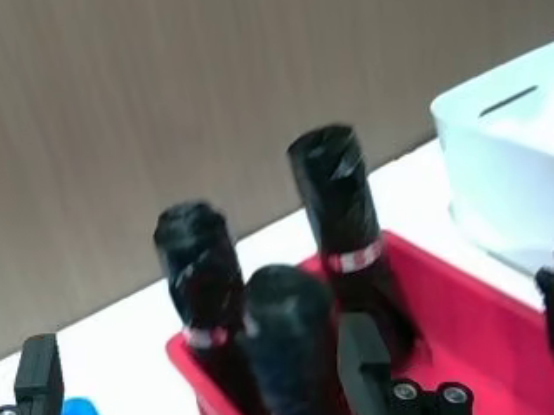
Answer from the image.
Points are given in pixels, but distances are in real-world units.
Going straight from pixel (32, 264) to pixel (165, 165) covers 13.4 cm.
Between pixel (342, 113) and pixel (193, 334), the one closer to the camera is pixel (193, 334).
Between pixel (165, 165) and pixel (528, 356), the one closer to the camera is pixel (528, 356).
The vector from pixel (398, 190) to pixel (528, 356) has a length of 27.5 cm.
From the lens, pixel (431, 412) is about 16.4 cm away.
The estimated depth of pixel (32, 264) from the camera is 52.6 cm.
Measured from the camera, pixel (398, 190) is 66.8 cm away.
